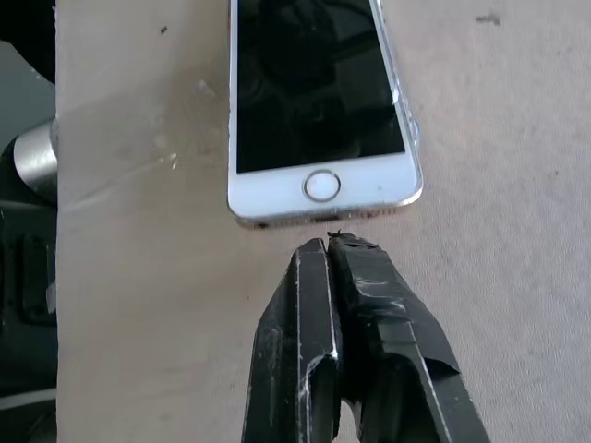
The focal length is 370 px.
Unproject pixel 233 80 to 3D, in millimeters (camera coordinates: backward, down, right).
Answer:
(-140, -54, -22)

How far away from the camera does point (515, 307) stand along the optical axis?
0.11 m

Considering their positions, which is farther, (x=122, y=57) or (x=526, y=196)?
(x=122, y=57)

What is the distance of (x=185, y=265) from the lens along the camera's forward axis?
0.431 ft

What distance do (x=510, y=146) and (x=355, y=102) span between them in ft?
0.18

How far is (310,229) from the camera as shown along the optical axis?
4.90 inches

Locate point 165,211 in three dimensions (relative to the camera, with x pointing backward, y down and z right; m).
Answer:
(-0.141, -0.003, -0.049)

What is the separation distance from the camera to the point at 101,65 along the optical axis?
17.6 cm

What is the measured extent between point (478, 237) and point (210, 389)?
9.9 cm

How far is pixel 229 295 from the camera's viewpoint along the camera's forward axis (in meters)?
0.12

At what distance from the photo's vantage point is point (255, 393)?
0.186 ft

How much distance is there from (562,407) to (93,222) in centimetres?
17.0

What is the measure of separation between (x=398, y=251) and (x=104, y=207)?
117 millimetres

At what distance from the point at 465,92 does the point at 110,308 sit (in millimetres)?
153

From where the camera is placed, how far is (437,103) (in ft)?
0.43

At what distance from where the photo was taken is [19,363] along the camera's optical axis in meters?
0.24

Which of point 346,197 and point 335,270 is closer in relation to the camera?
point 335,270

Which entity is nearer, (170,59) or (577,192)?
(577,192)

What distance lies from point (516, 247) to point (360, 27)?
3.86 inches

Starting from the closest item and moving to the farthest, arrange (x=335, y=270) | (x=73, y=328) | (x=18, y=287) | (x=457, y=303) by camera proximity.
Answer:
(x=335, y=270) → (x=457, y=303) → (x=73, y=328) → (x=18, y=287)

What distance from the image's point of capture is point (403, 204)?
0.390ft

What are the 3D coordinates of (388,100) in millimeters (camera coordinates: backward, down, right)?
(-129, -43, 34)

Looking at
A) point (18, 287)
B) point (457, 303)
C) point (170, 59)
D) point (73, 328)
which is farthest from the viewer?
point (18, 287)
